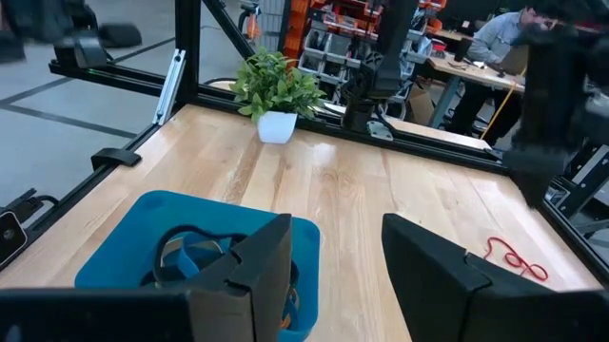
[INFO] which farther the spot at (121,136) or the spot at (491,111): the spot at (491,111)
[INFO] depth reading for the spot at (332,179): 1.7 ft
[INFO] viewer distance to the spot at (459,126): 8.5 ft
[INFO] the spot at (544,209)-the spot at (587,209) closer to camera: the spot at (544,209)
